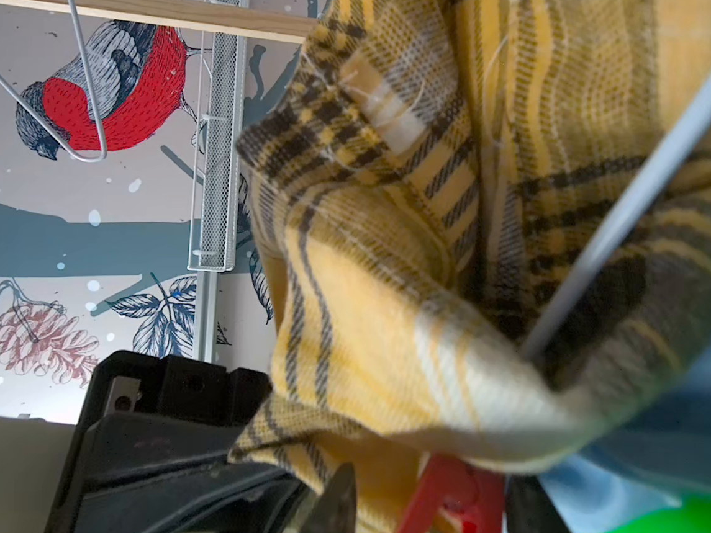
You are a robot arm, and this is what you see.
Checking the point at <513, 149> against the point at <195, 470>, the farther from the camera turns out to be the point at <195, 470>.
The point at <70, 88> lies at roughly 766 millimeters from the camera.
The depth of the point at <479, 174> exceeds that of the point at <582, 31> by 37 millimeters.
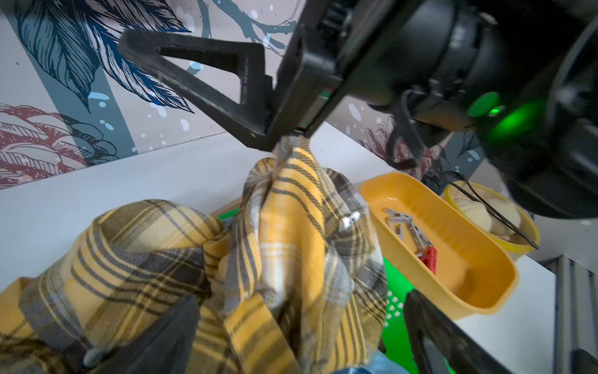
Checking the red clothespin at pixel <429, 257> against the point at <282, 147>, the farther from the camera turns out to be the red clothespin at pixel <429, 257>.
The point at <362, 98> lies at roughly 108 millimeters from the camera.
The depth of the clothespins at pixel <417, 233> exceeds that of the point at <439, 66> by 311 millimeters.
